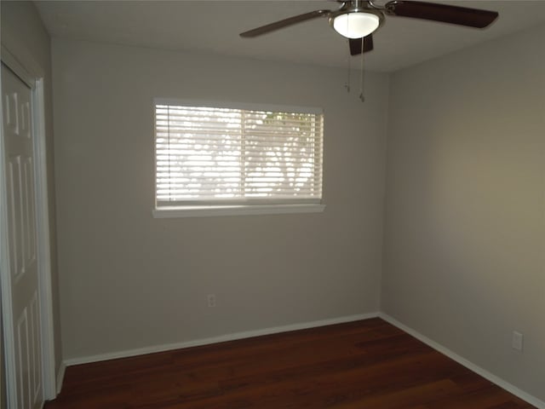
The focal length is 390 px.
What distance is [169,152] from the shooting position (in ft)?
10.3

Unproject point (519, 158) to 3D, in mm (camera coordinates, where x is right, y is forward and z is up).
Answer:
(1640, 2623, 303)

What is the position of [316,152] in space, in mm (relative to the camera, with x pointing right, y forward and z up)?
(406, 3652, 477)

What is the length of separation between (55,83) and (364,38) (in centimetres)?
218

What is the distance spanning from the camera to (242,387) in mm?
2740

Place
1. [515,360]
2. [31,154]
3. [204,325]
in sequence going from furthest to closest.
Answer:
[204,325] > [515,360] > [31,154]

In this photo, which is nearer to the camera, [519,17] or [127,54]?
[519,17]

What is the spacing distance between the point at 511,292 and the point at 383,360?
3.54ft

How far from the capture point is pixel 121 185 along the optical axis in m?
3.02

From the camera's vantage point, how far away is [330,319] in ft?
12.6

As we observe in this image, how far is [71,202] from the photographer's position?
2904mm

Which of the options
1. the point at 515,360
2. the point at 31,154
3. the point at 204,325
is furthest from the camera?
the point at 204,325

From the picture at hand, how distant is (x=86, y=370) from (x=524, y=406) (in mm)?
3044

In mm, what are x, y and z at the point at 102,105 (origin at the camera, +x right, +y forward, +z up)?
(-1261, 2928, 737)

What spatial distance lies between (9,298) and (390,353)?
2753mm

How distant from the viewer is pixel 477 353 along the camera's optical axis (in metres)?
2.99

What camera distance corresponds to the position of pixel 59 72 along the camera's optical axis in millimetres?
2805

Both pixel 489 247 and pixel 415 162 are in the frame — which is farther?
pixel 415 162

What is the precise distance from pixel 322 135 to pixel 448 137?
1059mm

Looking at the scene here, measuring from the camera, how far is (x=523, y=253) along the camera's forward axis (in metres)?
2.62

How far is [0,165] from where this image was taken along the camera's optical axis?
1.60 metres

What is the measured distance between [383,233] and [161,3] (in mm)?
2836

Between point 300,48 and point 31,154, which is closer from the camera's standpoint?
point 31,154
